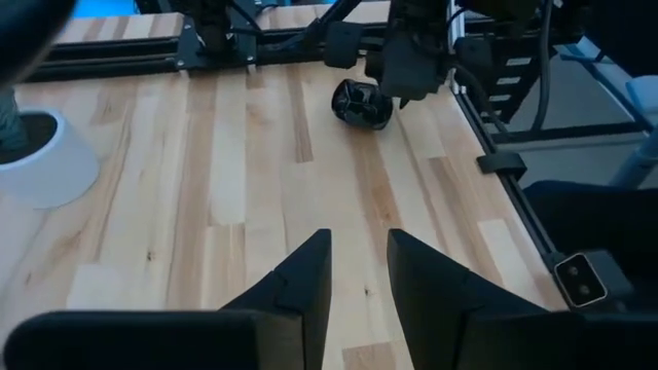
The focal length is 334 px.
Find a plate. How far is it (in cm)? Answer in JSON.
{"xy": [360, 103], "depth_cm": 44.2}
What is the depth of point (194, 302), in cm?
33.0
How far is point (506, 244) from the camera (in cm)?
37.2
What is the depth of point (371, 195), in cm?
40.9
